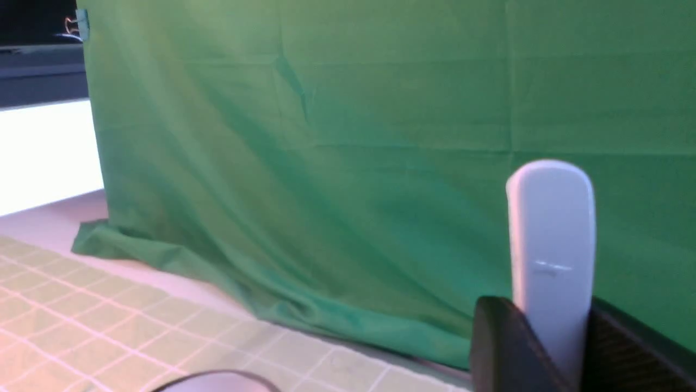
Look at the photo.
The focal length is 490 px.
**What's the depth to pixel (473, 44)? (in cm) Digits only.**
30.8

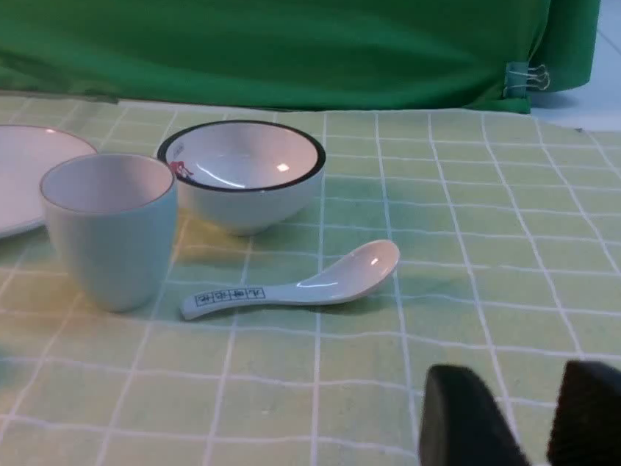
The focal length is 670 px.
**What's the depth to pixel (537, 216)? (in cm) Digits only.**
49.4

